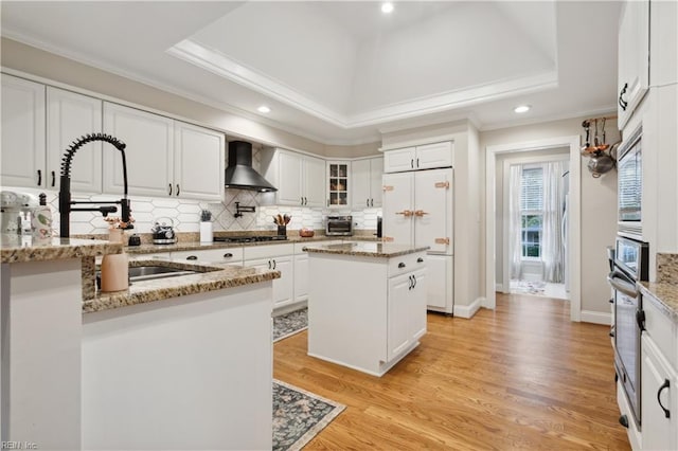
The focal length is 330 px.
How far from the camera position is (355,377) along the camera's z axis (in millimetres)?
2426

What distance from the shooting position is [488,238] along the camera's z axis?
436 cm

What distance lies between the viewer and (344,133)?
192 inches

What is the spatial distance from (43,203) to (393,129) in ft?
12.9

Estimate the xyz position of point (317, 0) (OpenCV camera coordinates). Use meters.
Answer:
(-0.19, -2.02, 2.95)

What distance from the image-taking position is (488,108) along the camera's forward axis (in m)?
3.74

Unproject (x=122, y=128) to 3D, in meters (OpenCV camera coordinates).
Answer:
(-1.87, -0.84, 2.83)

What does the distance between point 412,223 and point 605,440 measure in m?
2.86

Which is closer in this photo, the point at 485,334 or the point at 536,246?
the point at 485,334

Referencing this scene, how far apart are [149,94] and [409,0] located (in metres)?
2.52

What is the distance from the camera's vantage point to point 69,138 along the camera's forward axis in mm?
2543

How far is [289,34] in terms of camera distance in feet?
10.2

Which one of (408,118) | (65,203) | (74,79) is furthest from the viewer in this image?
(408,118)

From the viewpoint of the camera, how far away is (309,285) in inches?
110

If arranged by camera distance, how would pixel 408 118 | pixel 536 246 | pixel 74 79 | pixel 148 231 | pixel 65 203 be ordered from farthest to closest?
pixel 536 246 > pixel 408 118 > pixel 148 231 > pixel 74 79 > pixel 65 203

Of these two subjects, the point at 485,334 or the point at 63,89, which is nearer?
the point at 63,89

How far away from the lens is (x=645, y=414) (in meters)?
1.25

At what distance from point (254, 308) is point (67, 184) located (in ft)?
2.55

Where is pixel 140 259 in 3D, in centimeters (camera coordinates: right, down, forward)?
(-117, 20, 193)

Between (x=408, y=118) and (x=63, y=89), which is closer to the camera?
(x=63, y=89)

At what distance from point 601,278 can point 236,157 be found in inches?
176

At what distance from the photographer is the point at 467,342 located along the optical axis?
314 cm

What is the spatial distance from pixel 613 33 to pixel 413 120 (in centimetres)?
209
